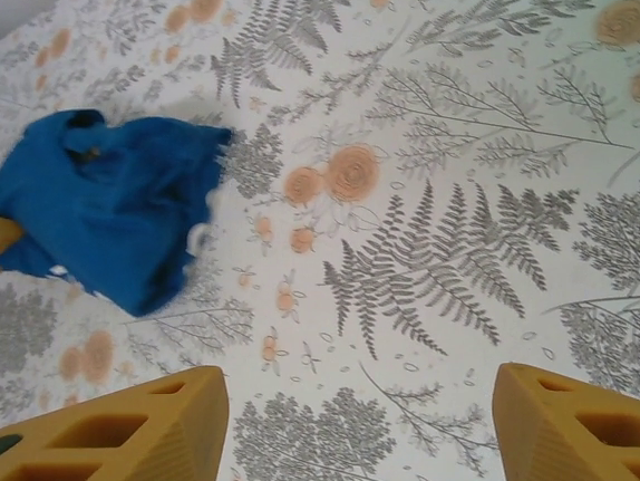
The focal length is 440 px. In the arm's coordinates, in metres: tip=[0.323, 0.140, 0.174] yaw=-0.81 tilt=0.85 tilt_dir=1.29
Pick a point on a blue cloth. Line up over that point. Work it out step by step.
Blue cloth: pixel (109, 217)
Spot straight below the gripper: (513, 359)
Gap right in the image ≈ -0.261 m
Gap up in the image ≈ 0.097 m
Image right, in the arm's axes = (cos(yaw), sin(yaw)) = (cos(-0.81), sin(-0.81)) = (0.689, -0.724)
Image up, in the arm's axes = (-sin(yaw), cos(yaw)) = (0.724, 0.689)
Move = gap right × image right + gap up × image up = -0.261 × (0.689, -0.724) + 0.097 × (0.724, 0.689) = (-0.110, 0.256) m
Goal = tip + move = (0.323, 0.140) + (-0.110, 0.256) = (0.213, 0.396) m
Distance to move = √((-0.110)² + 0.256²) = 0.279 m
Lined up to begin with (within 0.02 m)? 0.279 ≥ 0.02, so no
